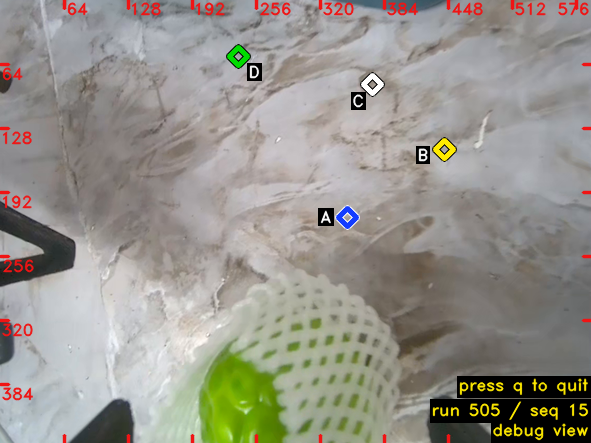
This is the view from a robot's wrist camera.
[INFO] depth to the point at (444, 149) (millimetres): 183
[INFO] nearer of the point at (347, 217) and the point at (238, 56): point at (347, 217)
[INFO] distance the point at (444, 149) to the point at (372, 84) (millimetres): 53
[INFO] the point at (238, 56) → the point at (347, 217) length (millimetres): 128
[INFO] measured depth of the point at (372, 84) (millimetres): 201
